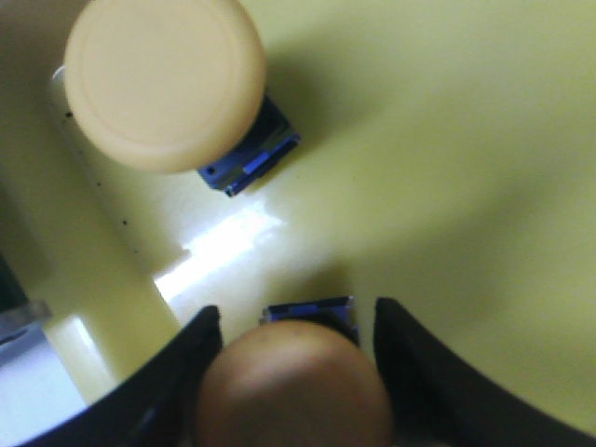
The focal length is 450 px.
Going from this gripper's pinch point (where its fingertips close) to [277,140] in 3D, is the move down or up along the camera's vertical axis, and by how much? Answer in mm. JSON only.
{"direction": "up", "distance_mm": 55}

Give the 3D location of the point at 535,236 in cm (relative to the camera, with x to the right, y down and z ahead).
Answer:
(8.3, 0.8, 16.3)

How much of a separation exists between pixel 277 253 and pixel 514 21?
0.390 ft

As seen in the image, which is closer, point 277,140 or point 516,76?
point 277,140

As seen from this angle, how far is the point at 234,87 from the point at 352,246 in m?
0.091

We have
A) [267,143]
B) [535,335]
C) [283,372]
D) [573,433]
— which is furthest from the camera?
[535,335]

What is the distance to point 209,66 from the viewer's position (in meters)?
0.092

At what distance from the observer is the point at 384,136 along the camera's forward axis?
167 millimetres

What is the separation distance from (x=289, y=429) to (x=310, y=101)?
11.7cm

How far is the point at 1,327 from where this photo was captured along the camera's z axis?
11.1 cm

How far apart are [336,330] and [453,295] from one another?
53 millimetres

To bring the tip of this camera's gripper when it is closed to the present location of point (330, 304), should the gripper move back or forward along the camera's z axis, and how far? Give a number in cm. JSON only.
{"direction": "forward", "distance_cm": 4.4}

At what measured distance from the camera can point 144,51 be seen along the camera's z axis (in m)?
0.094

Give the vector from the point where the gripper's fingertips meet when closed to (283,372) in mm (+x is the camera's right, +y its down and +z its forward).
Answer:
(-4, -1, -29)

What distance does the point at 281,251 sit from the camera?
0.555ft

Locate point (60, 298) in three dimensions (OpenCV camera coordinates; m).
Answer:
(-0.074, 0.026, 0.142)

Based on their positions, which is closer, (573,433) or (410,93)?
(573,433)

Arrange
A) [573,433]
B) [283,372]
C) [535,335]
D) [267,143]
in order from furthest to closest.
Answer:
[535,335] → [267,143] → [283,372] → [573,433]

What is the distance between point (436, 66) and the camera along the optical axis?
0.166 meters

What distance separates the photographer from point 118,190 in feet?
0.565

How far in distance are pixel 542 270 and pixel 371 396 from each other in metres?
0.105

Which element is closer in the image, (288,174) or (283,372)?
(283,372)

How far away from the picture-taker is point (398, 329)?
0.108 meters

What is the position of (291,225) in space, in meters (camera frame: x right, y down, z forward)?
(-0.004, 0.004, 0.169)

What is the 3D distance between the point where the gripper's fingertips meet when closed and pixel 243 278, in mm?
58

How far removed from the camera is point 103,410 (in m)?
0.072

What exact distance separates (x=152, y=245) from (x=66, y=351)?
46 millimetres
